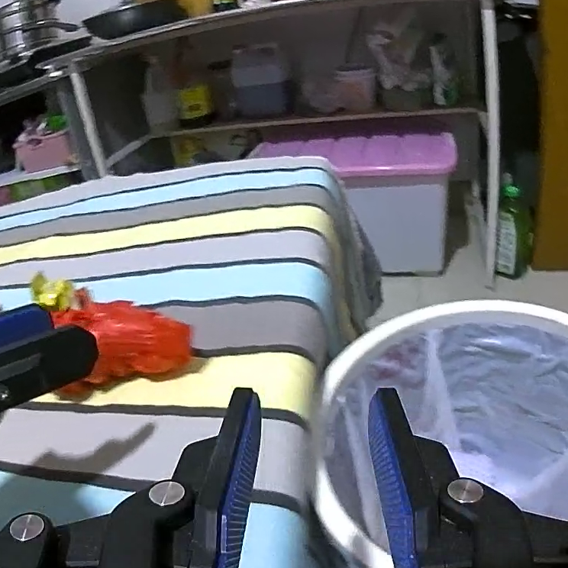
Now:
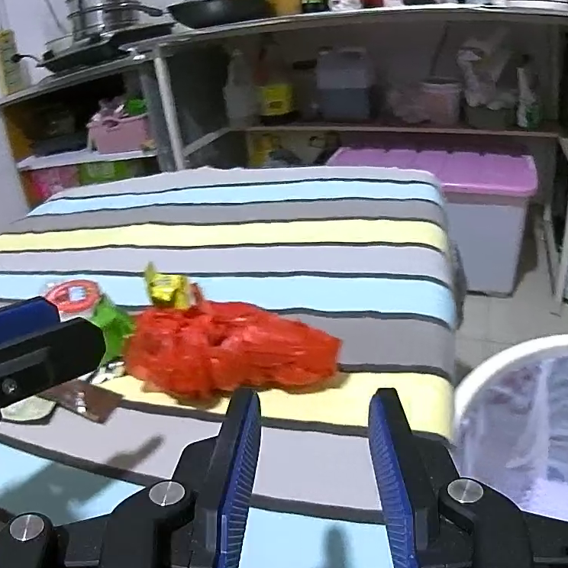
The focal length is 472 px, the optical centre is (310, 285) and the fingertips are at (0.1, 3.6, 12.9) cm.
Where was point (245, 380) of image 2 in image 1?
[110, 371]
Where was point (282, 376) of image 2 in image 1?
[141, 365]
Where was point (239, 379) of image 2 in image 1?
[104, 370]
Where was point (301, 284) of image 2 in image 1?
[178, 277]
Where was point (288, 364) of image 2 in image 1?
[144, 353]
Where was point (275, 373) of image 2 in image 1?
[134, 363]
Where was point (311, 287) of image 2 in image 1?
[186, 279]
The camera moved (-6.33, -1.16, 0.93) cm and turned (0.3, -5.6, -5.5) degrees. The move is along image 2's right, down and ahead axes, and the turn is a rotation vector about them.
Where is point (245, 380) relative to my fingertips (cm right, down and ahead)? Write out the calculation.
Same point in image 1: (110, 371)
Lens distortion: too large to triangulate
Depth ≈ 27.1 cm
Right of the camera ≈ -3.8 cm
Down from the camera ≈ 5.6 cm
Offset = (right, down, depth) − fingertips = (-3.8, 5.6, 27.1) − (0.1, 3.6, 12.9) = (-3.9, 2.0, 14.2) cm
Between the fingers? no
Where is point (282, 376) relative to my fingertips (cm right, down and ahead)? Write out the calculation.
Same point in image 1: (141, 365)
Lens distortion: too large to triangulate
Depth ≈ 26.8 cm
Right of the camera = (x − centre x) × depth ÷ focal length = (282 − 310) × 26.8 ÷ 472 = -1.6 cm
Down from the camera = (y − centre y) × depth ÷ focal length = (376 − 285) × 26.8 ÷ 472 = 5.2 cm
Offset = (right, down, depth) − fingertips = (-1.6, 5.2, 26.8) − (0.1, 3.6, 12.9) = (-1.7, 1.6, 13.9) cm
Between the fingers? no
